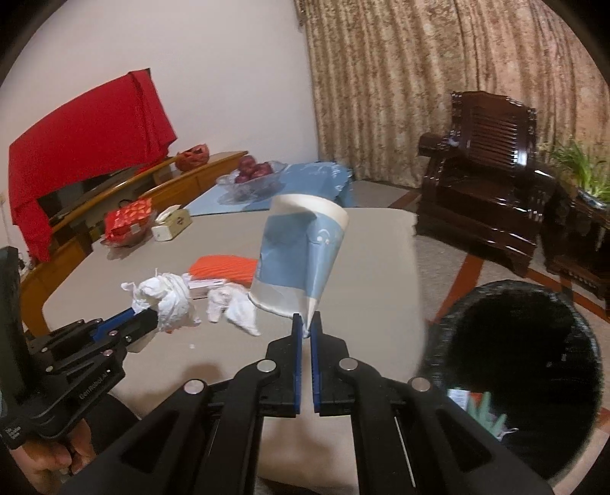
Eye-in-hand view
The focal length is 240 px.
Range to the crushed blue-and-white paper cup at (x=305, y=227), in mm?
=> 126
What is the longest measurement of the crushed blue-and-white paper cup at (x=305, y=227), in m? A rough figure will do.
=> 0.07
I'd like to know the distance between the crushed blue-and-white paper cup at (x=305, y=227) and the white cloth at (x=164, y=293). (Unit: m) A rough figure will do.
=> 0.12
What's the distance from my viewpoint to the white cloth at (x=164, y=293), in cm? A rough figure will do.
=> 16
